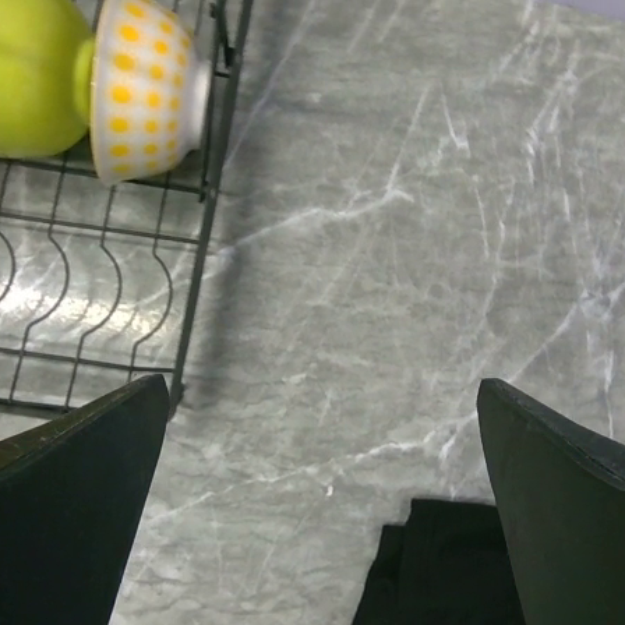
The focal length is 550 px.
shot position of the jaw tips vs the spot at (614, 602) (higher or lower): higher
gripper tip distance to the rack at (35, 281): 32 centimetres
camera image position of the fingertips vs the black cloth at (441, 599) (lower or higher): higher
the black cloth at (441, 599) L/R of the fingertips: right
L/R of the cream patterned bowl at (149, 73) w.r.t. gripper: left
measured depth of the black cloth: 36 centimetres
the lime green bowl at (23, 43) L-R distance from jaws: 17 centimetres to the left
